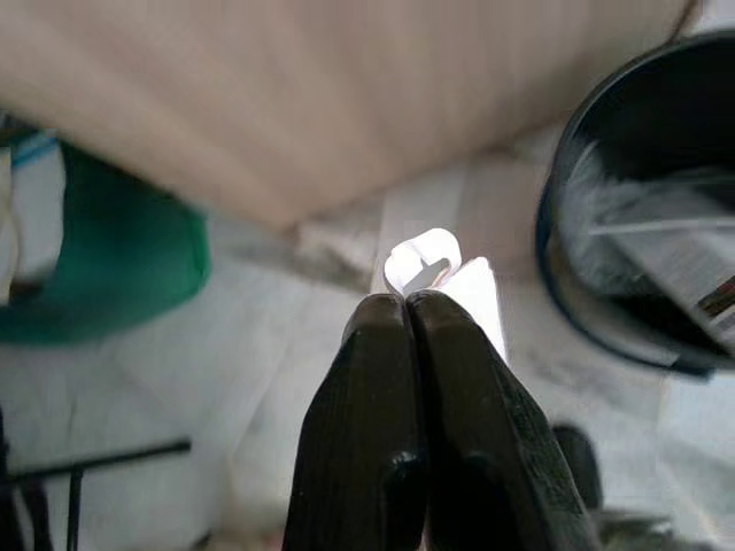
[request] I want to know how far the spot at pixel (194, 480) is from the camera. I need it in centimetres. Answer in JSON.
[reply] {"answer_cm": 82.2}
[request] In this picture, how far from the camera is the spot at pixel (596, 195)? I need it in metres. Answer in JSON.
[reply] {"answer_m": 0.569}
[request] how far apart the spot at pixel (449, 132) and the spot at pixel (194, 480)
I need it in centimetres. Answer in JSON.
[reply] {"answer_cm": 72.5}
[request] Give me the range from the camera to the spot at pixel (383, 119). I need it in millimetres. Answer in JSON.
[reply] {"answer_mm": 504}
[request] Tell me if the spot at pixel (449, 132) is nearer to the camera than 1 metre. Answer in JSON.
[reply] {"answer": true}
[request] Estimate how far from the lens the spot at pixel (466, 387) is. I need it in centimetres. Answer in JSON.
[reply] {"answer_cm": 6.3}
